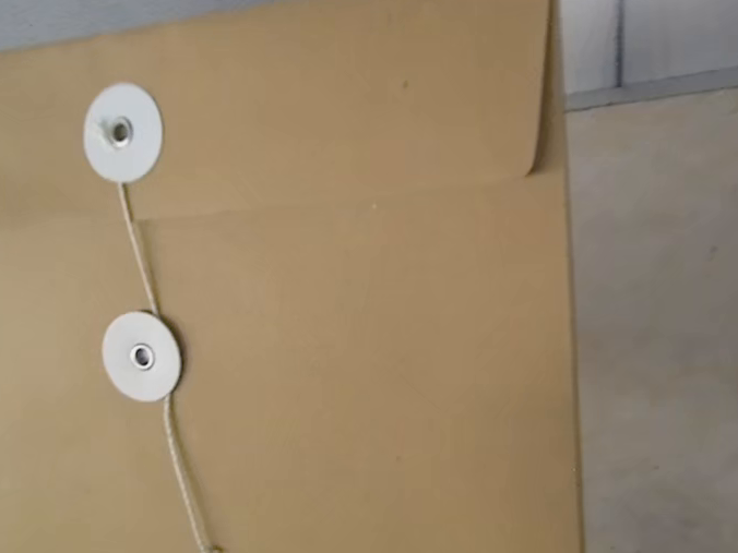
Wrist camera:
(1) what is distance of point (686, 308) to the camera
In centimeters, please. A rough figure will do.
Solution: Approximately 49 centimeters.
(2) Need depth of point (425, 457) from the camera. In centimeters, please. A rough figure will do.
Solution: About 19 centimeters from the camera.
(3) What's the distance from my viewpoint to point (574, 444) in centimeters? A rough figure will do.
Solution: About 17 centimeters from the camera.
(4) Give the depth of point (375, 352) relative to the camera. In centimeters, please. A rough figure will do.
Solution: I'd say 19 centimeters.
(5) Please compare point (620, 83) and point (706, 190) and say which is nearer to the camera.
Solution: Point (706, 190) sits closer.
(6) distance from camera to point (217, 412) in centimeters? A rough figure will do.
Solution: The camera is 21 centimeters from point (217, 412).
